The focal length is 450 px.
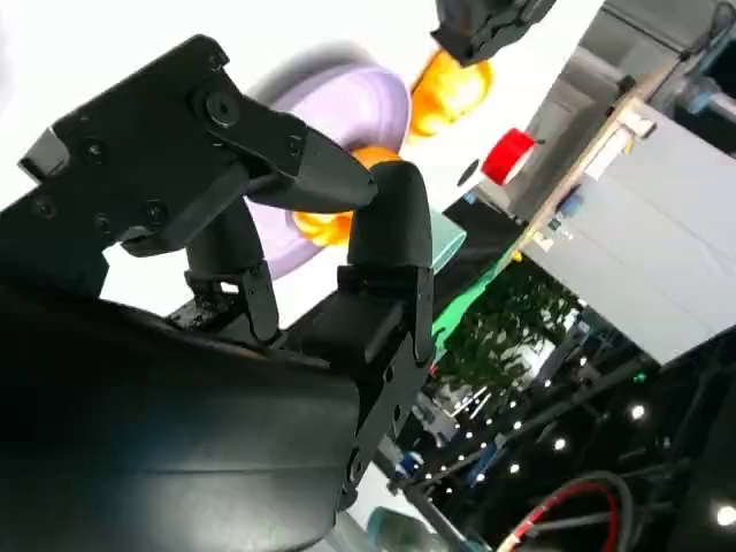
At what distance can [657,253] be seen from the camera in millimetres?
2206

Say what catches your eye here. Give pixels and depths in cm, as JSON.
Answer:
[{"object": "plate", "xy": [346, 98], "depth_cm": 32.6}]

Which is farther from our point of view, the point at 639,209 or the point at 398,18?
the point at 639,209

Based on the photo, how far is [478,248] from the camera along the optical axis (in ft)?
3.703

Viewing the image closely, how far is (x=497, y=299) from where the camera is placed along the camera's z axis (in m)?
4.201

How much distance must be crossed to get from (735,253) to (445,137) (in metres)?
2.121

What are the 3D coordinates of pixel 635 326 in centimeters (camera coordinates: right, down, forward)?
(148.3, 25.7, 248.2)

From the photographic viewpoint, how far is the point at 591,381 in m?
4.663

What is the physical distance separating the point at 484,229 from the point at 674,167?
1.400m

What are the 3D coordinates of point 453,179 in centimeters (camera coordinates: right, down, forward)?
(13.7, -16.0, 72.0)

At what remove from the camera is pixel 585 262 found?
8.073 ft

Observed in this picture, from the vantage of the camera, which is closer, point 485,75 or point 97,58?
point 97,58

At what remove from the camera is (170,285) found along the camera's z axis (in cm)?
34.4

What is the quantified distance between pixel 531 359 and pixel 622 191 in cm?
263.8

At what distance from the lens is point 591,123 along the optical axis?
1934 mm

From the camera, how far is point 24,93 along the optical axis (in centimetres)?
17.8

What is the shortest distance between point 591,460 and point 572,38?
4.844m

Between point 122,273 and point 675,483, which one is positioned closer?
point 122,273
